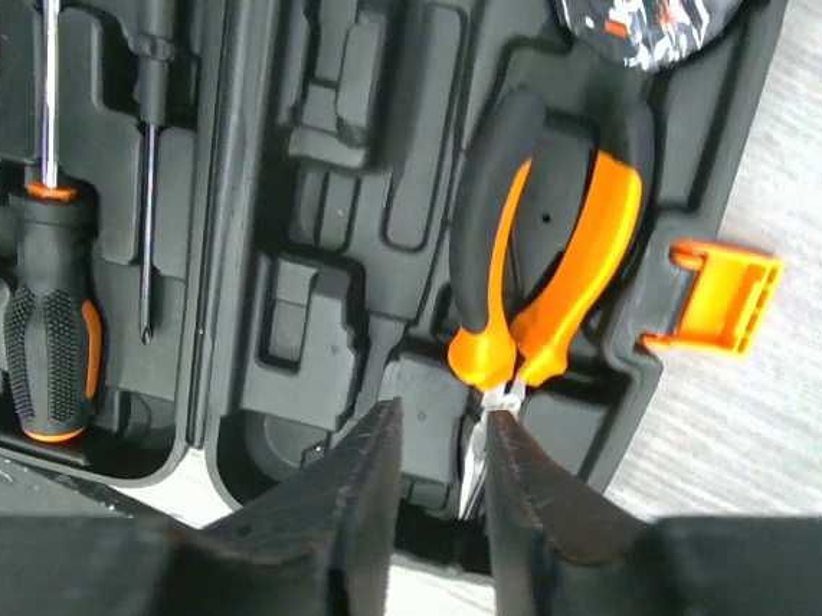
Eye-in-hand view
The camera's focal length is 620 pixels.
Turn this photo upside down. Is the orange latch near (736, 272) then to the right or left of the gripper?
left

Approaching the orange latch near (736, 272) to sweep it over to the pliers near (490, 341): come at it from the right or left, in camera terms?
right

